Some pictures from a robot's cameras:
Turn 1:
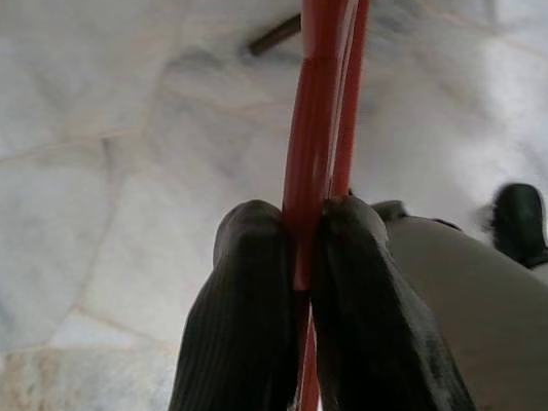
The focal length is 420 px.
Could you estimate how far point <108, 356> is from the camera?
Depth: 0.681m.

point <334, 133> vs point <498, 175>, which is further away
That's point <498, 175>.

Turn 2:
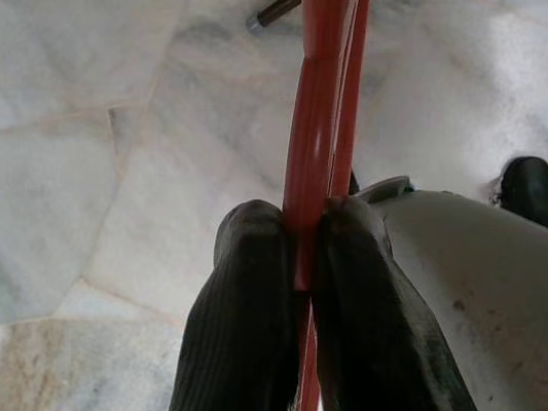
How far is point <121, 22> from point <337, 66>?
Estimated: 0.632m.

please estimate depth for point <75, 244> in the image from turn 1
I'd say 0.660m.

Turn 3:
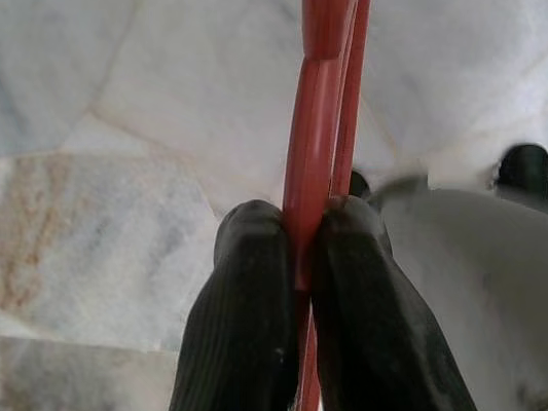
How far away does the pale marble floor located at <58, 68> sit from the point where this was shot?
I'd say 0.644m.

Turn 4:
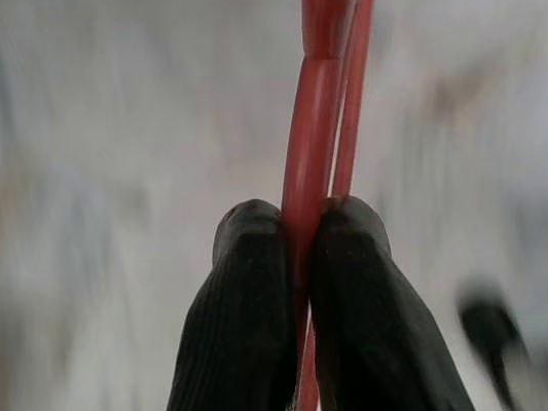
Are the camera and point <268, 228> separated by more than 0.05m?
Yes

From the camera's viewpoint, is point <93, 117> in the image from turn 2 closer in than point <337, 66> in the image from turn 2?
No

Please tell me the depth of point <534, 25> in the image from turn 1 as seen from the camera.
Depth: 0.598m.

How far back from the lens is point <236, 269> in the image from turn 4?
That's 0.068m.

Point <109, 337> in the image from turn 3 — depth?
Close to 0.706m.

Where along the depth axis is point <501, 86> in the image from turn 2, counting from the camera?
Estimated at 0.601m.

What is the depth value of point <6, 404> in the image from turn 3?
Somewhere near 0.740m.

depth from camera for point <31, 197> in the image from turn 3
I'd estimate 0.679m.

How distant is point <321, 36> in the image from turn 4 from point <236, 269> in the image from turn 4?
Roughly 0.048m in a straight line.

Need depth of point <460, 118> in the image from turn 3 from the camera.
Its depth is about 0.609m.

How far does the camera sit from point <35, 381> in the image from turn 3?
It's roughly 0.729m from the lens.

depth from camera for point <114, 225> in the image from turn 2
Somewhere near 0.662m.

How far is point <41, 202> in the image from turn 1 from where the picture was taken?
0.654m or so.

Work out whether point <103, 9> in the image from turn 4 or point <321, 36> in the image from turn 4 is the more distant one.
Point <103, 9> in the image from turn 4 is the more distant one.

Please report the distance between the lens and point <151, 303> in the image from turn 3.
Roughly 0.691m from the viewpoint.

